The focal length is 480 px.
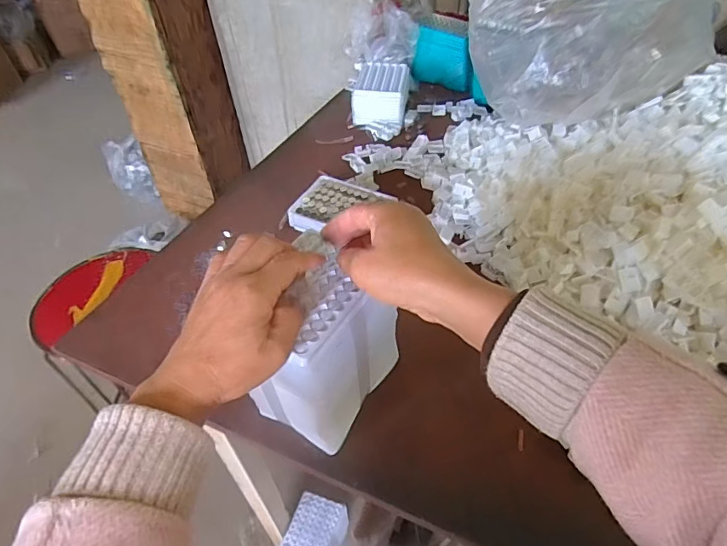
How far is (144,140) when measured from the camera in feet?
4.74

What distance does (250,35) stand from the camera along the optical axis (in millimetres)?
1215

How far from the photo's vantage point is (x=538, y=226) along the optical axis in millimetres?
601

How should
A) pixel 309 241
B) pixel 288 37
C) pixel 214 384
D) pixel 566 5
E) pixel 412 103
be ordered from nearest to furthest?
pixel 214 384
pixel 309 241
pixel 566 5
pixel 412 103
pixel 288 37

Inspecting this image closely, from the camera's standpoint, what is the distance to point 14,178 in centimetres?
220.0

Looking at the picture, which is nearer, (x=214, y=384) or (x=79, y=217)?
(x=214, y=384)

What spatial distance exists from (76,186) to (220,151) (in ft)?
3.61

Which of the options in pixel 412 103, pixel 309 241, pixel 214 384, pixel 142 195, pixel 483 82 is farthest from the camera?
pixel 142 195

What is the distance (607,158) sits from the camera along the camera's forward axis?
0.59 metres

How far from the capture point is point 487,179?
653mm

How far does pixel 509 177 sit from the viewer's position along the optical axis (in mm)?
641

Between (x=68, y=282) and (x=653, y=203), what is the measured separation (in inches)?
42.69

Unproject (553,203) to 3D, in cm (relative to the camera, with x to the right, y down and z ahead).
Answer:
(24.0, -8.8, 58.8)

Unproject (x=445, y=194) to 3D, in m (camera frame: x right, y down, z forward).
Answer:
(0.125, -0.118, 0.717)

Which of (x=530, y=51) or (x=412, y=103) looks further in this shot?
(x=412, y=103)

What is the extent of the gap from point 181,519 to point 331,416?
158 millimetres

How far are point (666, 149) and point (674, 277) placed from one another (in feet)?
0.59

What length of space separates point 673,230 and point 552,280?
13.4 cm

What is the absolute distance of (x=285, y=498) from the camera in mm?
920

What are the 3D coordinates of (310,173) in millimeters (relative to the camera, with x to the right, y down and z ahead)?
(-85, -163, 792)

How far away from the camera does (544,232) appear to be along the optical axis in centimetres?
59.0

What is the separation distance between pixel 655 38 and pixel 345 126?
1.682ft

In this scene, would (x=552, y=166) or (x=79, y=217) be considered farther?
(x=79, y=217)
